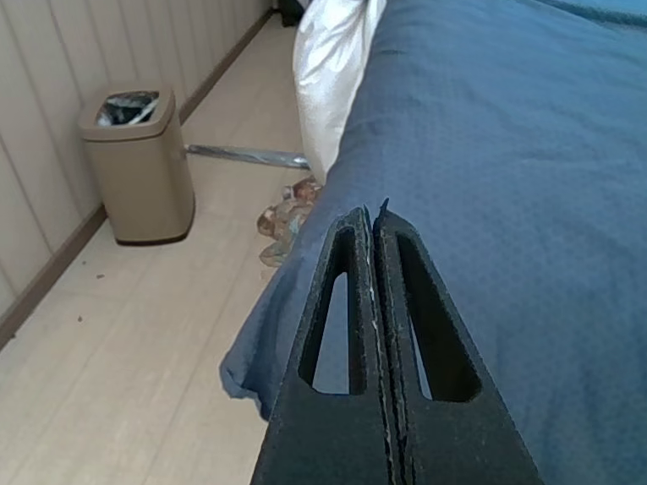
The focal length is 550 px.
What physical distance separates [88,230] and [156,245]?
135 millimetres

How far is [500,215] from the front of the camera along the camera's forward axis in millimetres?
333

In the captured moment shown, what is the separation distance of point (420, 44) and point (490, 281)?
293 mm

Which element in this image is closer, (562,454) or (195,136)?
(562,454)

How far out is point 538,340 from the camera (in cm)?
31.2

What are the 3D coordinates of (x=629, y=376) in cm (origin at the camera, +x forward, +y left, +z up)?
(31.1, -17.5, -7.7)

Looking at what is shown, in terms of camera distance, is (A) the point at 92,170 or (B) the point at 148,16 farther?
(B) the point at 148,16

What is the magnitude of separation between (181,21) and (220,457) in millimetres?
1073

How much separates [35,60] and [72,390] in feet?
1.770

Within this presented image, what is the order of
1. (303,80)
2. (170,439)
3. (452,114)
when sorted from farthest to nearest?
1. (303,80)
2. (170,439)
3. (452,114)

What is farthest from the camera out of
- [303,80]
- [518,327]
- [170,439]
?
[303,80]

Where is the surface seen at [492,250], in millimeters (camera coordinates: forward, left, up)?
(322, -99, -5)

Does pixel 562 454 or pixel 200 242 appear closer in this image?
pixel 562 454

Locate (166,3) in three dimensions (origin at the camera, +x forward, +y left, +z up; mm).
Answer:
(1281, 369, 558)

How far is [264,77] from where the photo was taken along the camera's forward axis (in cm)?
160.8

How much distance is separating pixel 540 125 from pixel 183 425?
23.82 inches

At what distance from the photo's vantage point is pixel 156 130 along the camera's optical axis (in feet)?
3.096

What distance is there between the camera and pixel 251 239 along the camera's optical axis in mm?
1054

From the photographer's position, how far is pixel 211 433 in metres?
0.746

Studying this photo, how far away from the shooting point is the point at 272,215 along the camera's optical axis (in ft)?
3.566

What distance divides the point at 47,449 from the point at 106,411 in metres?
0.086

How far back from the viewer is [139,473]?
70.4 cm

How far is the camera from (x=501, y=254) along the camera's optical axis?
321mm
